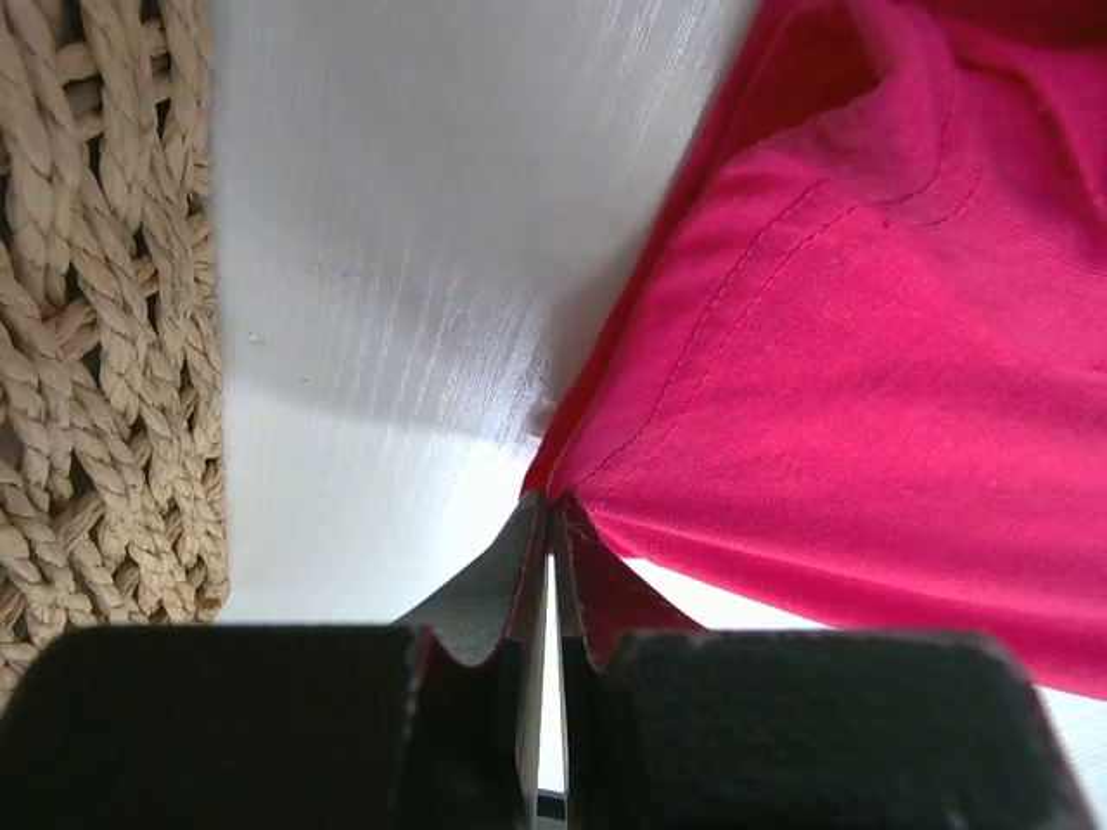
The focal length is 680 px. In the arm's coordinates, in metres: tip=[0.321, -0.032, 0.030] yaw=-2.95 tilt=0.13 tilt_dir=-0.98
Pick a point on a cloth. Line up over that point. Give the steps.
Cloth: at (832, 414)
Spot straight below the gripper: (552, 464)
Error right in the image ≈ 0.057 m
Error up in the image ≈ 0.022 m
Image right, in the arm's axes = (cos(yaw), sin(yaw)) = (cos(-2.95), sin(-2.95)) = (-0.982, -0.190)
Image up, in the arm's axes = (-sin(yaw), cos(yaw)) = (0.190, -0.982)
Move = error right × image right + error up × image up = 0.057 × (-0.982, -0.190) + 0.022 × (0.190, -0.982) = (-0.052, -0.032) m
New position = tip + move = (0.321, -0.032) + (-0.052, -0.032) = (0.269, -0.064) m
Distance to move = √((-0.052)² + (-0.032)²) = 0.061 m
Already lined up (within 0.02 m)? 0.061 ≥ 0.02, so no
